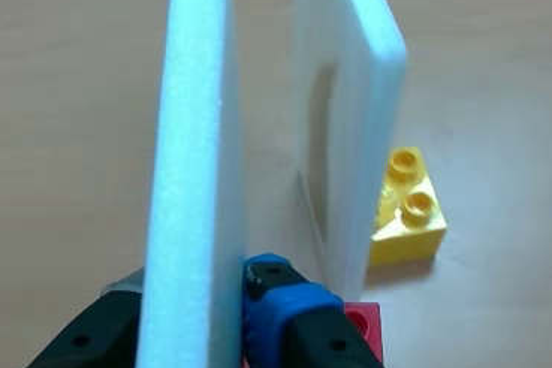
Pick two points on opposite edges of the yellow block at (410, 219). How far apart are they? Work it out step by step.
Actual size ≈ 3.5 cm
Endpoints: (403, 260), (422, 159)
Size in the image = √((422 - 403)² + (260 - 159)²) = 103 px
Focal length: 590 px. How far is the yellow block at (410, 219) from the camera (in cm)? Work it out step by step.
Distance = focal length × actual size / size in the image = 590 × 3.5 / 103 = 20.0 cm
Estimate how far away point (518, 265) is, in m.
0.206
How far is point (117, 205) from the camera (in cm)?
22.3
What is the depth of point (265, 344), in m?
0.106
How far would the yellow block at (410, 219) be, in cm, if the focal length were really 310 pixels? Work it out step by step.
Distance = focal length × actual size / size in the image = 310 × 3.5 / 103 = 10.5 cm
